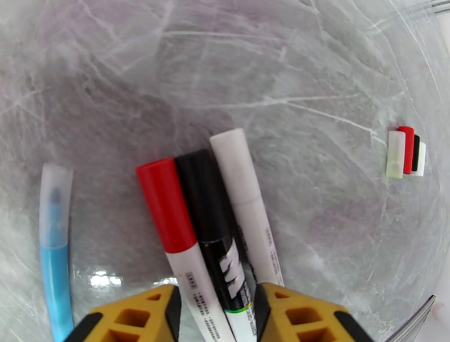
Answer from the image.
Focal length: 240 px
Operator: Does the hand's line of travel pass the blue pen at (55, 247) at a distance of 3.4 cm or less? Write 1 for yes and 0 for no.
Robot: 0
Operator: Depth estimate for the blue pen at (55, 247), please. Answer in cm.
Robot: 8.2
